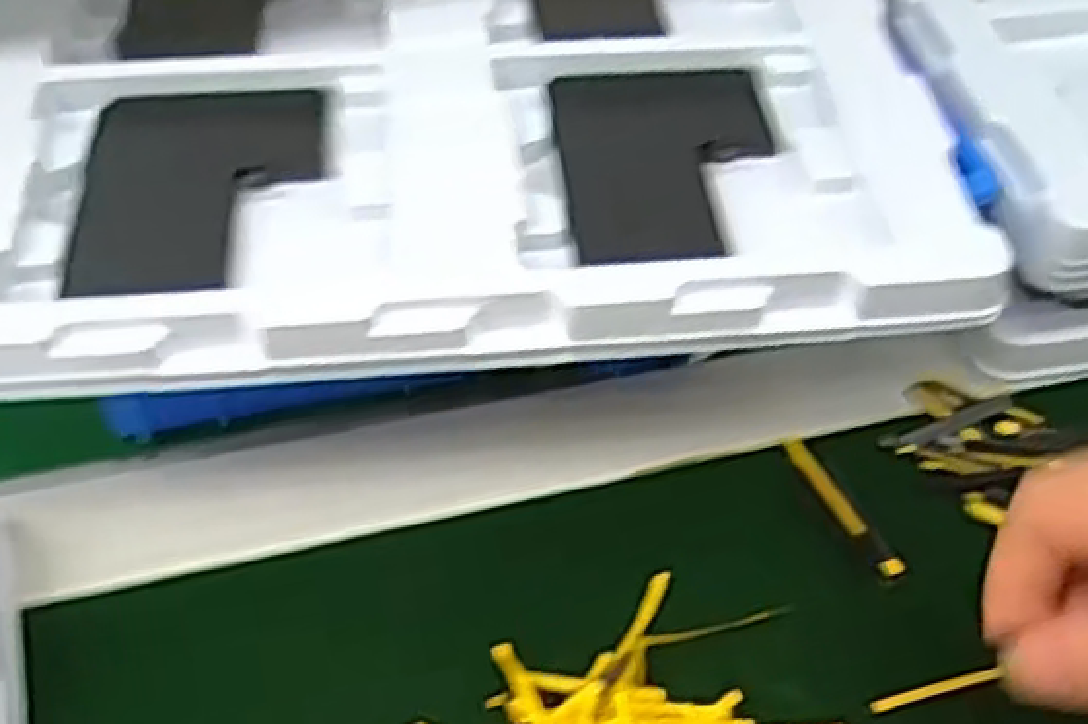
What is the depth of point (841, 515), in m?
0.34
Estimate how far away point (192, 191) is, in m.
0.33
